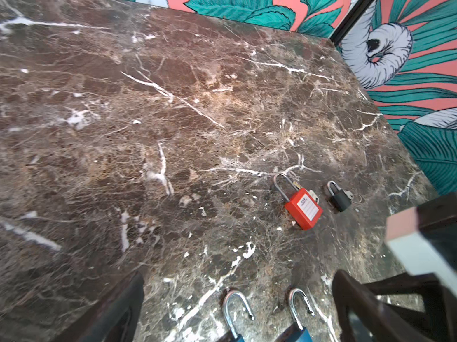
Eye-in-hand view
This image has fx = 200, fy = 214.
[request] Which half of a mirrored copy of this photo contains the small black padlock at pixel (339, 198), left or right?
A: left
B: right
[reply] A: left
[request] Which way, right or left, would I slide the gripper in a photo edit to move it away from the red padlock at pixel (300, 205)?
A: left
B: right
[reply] A: left
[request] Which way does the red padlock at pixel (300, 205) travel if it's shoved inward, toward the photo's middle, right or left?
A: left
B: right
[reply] A: left
